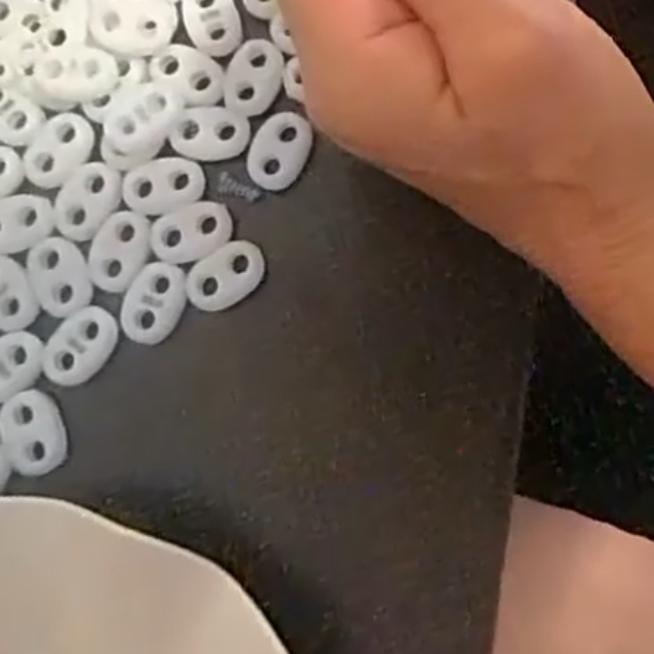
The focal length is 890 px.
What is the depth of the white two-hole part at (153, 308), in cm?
24.2
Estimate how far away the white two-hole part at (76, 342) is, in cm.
24.0
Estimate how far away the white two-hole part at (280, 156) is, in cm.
25.1
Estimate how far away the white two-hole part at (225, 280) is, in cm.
24.3
